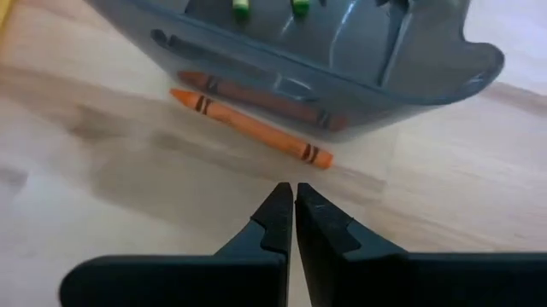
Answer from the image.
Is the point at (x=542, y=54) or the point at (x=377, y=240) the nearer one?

The point at (x=377, y=240).

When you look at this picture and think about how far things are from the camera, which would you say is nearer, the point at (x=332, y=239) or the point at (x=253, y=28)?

The point at (x=332, y=239).

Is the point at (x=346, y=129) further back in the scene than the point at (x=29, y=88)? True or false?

False.

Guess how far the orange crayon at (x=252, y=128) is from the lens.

14.8 cm.

